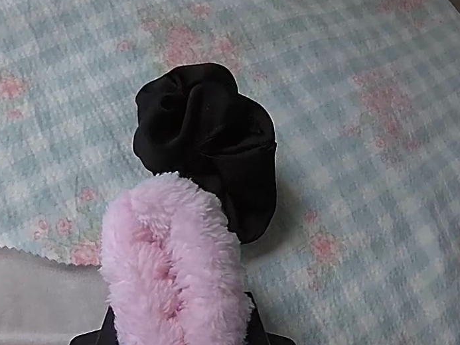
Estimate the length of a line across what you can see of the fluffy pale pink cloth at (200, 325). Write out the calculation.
True size ≈ 3.0 cm
Edge pixels: (117, 335), (247, 320)
Size in the image = √((247 − 117)² + (335 − 320)²) = 131 px
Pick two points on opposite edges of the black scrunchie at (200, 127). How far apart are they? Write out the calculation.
True size ≈ 6.5 cm
Edge pixels: (145, 85), (275, 188)
Size in the image = √((275 − 145)² + (188 − 85)²) = 166 px
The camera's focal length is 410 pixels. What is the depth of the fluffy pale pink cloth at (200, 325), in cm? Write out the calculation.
Depth = focal length × true size / size in the image = 410 × 3.0 / 131 = 9.4 cm
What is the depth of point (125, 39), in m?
0.197
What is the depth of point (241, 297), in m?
0.093
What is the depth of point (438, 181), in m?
0.198
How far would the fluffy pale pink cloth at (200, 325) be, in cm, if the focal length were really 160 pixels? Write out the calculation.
Depth = focal length × true size / size in the image = 160 × 3.0 / 131 = 3.7 cm
